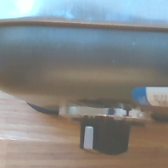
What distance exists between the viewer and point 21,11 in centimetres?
19.3

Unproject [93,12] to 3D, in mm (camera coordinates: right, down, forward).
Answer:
(3, -26, 188)

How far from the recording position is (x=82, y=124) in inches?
11.42

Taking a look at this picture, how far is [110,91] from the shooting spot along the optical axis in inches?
7.83

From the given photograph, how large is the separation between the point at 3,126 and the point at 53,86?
6.94 inches

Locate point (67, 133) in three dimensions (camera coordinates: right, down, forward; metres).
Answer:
(-0.011, 0.035, 0.364)

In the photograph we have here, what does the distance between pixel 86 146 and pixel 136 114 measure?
0.04m

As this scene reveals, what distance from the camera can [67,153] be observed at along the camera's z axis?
363 millimetres

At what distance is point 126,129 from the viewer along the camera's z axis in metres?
0.31

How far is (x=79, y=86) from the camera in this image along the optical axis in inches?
7.87

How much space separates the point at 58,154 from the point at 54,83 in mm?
169

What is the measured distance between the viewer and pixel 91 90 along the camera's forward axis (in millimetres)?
201

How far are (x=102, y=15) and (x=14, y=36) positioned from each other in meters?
0.04

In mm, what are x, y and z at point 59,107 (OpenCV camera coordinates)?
(-13, 12, 279)

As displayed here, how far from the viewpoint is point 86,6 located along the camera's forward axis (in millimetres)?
188

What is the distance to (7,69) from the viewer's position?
8.04 inches

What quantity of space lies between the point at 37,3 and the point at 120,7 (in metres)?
0.03
